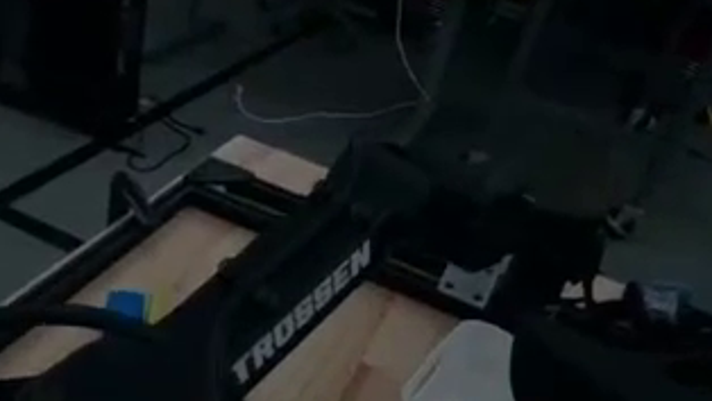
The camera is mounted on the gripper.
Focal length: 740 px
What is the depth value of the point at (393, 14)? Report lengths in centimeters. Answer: 360 cm
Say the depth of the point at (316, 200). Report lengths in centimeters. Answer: 37 cm
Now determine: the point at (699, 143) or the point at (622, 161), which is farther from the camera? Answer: the point at (699, 143)
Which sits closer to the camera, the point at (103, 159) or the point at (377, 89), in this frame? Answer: the point at (103, 159)
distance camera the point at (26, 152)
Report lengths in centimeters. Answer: 234 cm
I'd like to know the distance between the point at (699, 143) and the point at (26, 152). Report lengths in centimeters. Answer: 295 cm
